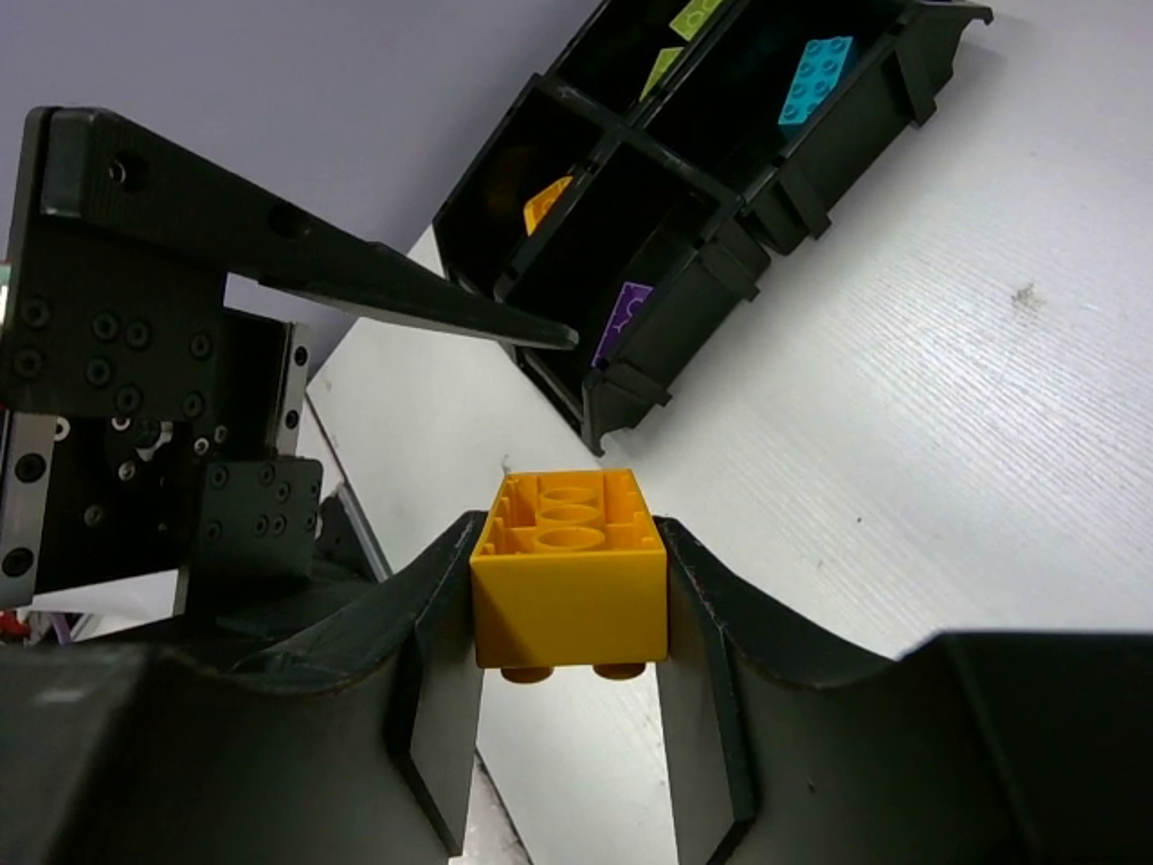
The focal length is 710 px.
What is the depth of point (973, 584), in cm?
34.9
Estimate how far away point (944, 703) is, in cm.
3.7
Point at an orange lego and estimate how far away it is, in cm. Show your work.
Location: (568, 610)
Opposite edges: (473, 577), (667, 568)
Span in the image = √((667 - 473)² + (577 - 568)²) = 194 px
Real span ≈ 3.1 cm
Depth = focal length × real span / span in the image = 710 × 3.1 / 194 = 11.3 cm
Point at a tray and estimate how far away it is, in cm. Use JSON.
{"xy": [622, 130], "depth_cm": 46.4}
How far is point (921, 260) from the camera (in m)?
0.41
